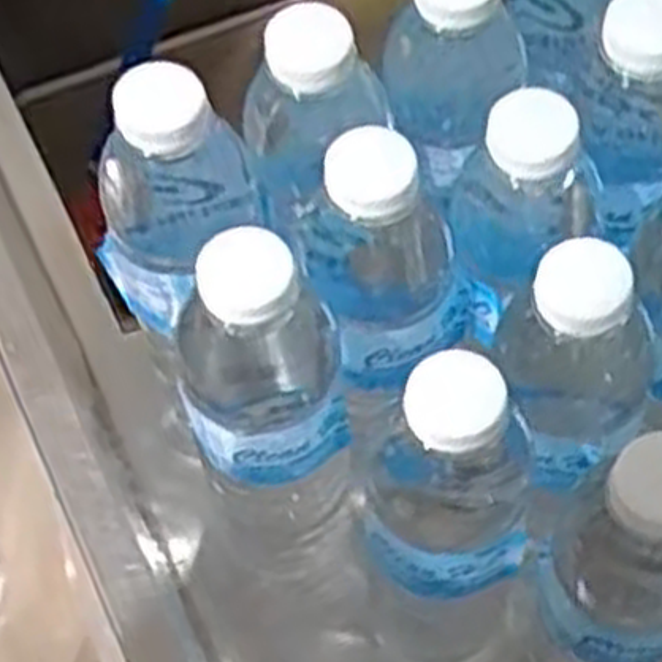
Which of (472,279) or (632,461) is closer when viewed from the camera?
(632,461)

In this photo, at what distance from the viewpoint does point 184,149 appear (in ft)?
1.455

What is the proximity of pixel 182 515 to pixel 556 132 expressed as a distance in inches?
11.48

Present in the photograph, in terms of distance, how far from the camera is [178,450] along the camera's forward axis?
23.94 inches

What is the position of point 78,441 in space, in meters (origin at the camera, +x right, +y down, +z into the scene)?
(-0.121, 0.054, 0.592)

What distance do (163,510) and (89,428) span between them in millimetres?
58

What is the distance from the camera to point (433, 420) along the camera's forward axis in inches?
14.71

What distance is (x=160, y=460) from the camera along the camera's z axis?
2.022 feet

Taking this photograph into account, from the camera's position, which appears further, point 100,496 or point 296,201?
point 100,496

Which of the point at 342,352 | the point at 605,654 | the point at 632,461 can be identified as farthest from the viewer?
the point at 342,352

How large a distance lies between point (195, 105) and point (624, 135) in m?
0.162

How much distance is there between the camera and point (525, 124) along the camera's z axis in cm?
42.5

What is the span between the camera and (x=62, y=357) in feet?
2.054

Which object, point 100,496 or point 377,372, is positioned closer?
point 377,372

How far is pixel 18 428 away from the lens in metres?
0.933

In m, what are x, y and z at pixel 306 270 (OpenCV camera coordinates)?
(-0.009, -0.022, 0.474)

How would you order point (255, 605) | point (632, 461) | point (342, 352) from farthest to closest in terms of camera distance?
point (255, 605)
point (342, 352)
point (632, 461)

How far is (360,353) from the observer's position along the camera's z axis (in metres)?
0.465

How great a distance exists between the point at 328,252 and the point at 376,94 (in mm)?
64

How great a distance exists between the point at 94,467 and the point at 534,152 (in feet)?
0.914

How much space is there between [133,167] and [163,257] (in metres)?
0.038

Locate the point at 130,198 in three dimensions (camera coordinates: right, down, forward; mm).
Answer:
(-73, -47, 464)

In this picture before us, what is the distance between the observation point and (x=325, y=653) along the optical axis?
21.39 inches
